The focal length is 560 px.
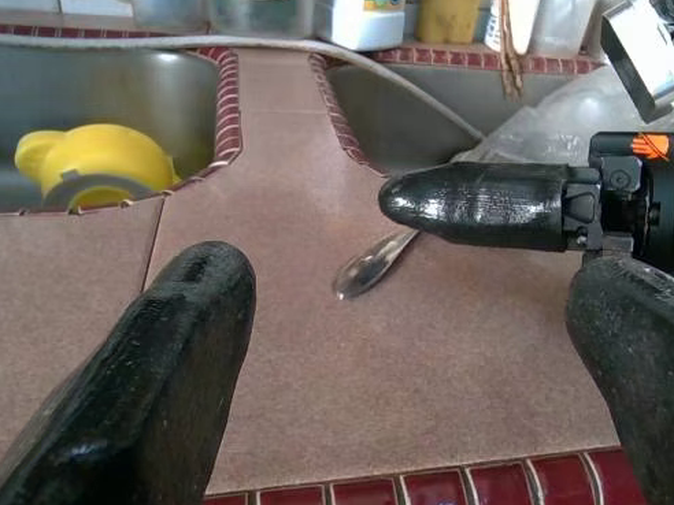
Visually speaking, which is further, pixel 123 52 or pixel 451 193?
pixel 123 52

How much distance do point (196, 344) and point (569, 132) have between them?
1.737 ft

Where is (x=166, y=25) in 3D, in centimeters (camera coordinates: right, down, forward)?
(-16.5, -22.0, 53.4)

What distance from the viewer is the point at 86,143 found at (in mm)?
454

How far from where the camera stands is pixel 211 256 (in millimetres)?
96

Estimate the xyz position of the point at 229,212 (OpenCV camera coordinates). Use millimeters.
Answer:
(-51, -19, 266)

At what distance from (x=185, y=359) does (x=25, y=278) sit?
0.571 ft

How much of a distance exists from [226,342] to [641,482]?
65 mm

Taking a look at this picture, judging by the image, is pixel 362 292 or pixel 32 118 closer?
pixel 362 292

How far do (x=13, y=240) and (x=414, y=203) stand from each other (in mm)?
167

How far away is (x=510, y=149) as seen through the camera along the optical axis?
1.790ft

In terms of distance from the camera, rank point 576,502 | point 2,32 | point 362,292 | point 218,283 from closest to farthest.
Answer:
point 218,283 → point 576,502 → point 362,292 → point 2,32

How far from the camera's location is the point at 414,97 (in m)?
0.573

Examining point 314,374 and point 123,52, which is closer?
point 314,374

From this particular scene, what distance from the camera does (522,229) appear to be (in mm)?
173

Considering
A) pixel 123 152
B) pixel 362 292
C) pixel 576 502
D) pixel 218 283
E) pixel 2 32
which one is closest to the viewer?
pixel 218 283

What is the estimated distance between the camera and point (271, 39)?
508 mm

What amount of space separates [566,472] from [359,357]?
0.239 feet

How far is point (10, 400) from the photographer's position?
168 mm

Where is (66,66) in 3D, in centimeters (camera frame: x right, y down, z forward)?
(-25.0, -17.3, 51.7)

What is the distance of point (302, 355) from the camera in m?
0.190

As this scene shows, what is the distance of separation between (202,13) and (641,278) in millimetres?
543

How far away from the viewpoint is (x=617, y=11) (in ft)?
0.589
